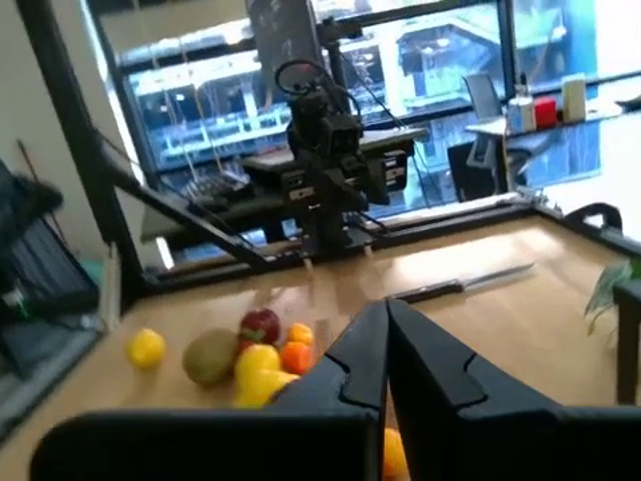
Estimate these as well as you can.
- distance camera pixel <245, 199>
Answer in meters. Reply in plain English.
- Looking through the camera, pixel <245, 199> is about 1.135 meters away.
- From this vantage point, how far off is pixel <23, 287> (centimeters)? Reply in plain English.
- The z-distance from the camera to pixel <23, 287> is 84.7 centimeters.
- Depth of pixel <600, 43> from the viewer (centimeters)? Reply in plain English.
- Along the camera's viewing axis, pixel <600, 43> is 337.6 centimeters out.
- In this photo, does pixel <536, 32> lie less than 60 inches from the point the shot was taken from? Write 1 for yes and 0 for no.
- 0
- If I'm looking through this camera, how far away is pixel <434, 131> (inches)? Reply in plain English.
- The camera is separated from pixel <434, 131> by 144.0 inches.
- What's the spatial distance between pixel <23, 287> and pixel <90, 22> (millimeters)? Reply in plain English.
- Measured point to point, pixel <23, 287> and pixel <90, 22> are 3179 millimeters apart.
